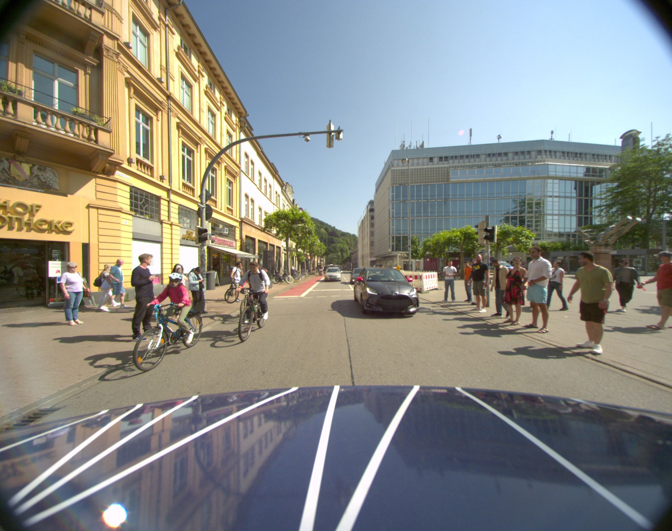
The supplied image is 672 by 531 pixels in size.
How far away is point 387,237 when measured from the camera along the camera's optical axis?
63.3 meters

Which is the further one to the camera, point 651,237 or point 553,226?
point 553,226

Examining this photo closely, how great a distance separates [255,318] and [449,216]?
199 feet

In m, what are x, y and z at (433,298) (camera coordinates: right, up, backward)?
(4.87, -1.53, -11.90)

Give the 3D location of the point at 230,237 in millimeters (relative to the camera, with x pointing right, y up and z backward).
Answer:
(-9617, 2811, -21324)

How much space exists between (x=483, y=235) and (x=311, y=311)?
6.86 m

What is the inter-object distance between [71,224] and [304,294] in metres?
10.0

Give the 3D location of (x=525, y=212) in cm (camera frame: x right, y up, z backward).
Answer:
(4389, 1286, -5510)

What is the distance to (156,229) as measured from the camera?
11931mm

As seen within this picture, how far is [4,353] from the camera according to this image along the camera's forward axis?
4.59 m

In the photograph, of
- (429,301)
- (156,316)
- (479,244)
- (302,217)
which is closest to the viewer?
(156,316)

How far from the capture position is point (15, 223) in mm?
7534

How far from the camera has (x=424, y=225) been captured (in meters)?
58.4

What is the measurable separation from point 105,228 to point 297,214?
1480 centimetres

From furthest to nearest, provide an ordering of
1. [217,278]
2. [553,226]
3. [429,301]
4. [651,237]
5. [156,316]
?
[553,226]
[651,237]
[217,278]
[429,301]
[156,316]

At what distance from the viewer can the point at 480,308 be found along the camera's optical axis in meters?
7.77

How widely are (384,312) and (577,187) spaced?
74776 millimetres

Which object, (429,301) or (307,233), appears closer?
(429,301)

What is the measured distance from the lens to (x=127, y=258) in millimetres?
10211

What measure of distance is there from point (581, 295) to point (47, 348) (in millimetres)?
10530

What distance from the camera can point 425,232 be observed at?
5802cm

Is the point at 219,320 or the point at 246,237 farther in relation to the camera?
the point at 246,237

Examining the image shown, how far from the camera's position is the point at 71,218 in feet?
28.0
